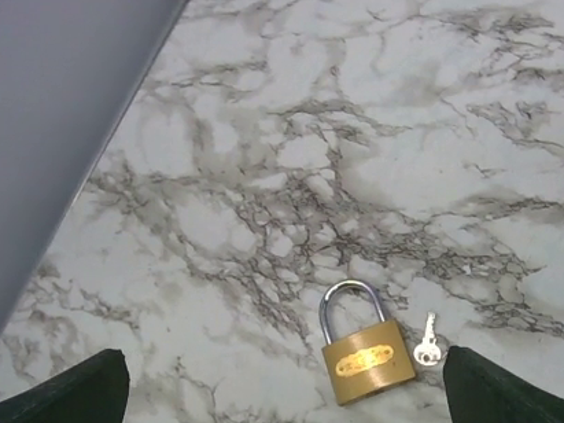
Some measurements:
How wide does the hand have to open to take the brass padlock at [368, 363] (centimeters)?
6.4 cm

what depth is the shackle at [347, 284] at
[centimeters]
46.3 cm

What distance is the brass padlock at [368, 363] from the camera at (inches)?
16.6 in

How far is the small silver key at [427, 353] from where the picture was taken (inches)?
16.7 in

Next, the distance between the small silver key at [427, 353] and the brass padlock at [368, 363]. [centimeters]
4.7 cm

